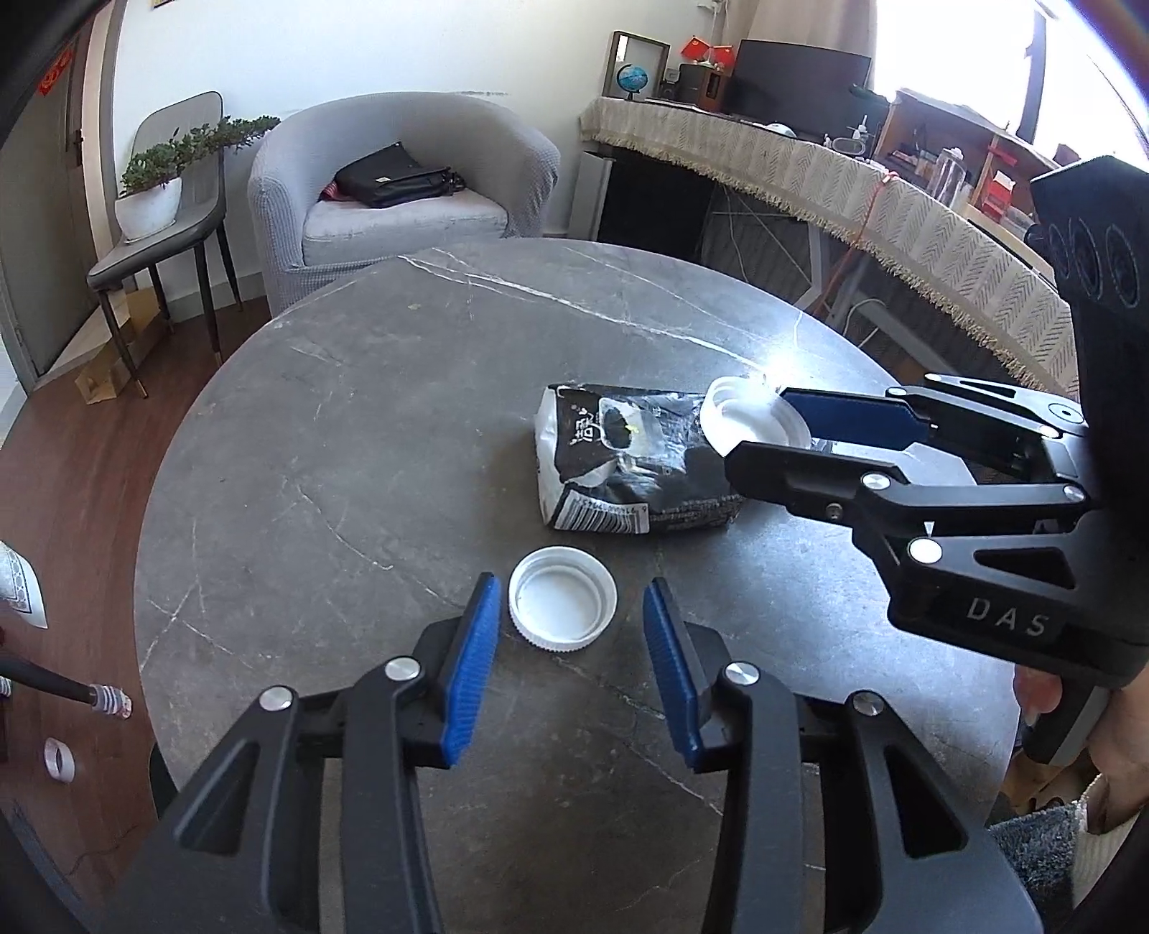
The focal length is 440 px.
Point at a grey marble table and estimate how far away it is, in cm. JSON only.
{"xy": [345, 403], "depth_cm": 17.5}
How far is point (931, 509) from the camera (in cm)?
7.4
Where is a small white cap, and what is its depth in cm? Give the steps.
Position in the image: (562, 597)
Opposite edges: (520, 562), (600, 634)
Apparent span = sqrt((600 - 520)**2 + (634 - 562)**2) = 108 px
True span ~ 3.2 cm
Depth = focal length * true span / apparent span = 440 * 3.2 / 108 = 13.0 cm
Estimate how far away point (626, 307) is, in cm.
27.2
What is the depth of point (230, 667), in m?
0.094
